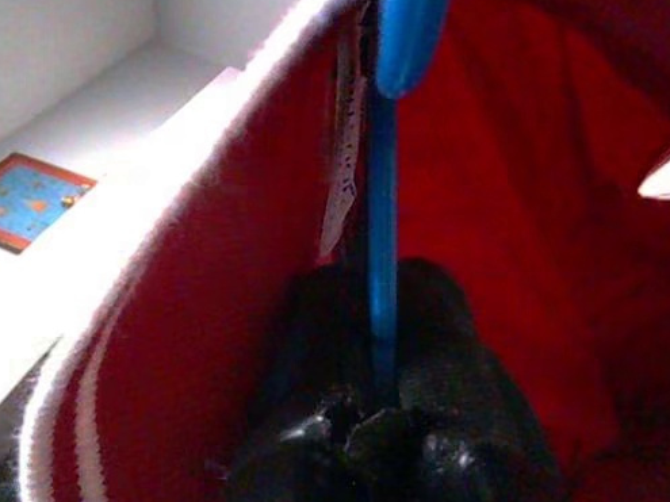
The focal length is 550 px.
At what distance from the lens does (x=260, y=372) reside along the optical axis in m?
0.075

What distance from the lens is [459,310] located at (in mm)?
74

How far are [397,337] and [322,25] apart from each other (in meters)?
0.038

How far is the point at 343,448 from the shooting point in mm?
58

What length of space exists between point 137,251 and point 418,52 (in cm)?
3.4

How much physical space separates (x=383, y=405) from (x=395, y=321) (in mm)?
11

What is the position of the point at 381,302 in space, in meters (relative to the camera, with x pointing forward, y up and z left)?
(0.070, -0.006, -0.006)

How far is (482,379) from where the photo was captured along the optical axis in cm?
6.3

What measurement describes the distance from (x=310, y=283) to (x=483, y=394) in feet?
0.097

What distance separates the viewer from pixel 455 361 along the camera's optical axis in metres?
0.065

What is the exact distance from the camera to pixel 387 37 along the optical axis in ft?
0.174

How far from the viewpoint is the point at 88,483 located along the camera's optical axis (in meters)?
0.062

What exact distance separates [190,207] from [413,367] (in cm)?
3.2

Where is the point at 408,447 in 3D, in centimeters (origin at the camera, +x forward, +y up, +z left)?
(6.1, -2.2, -0.8)

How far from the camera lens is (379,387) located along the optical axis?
0.067 metres

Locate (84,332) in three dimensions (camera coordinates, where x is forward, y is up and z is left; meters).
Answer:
(0.055, -0.008, 0.025)

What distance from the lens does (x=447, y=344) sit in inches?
2.64
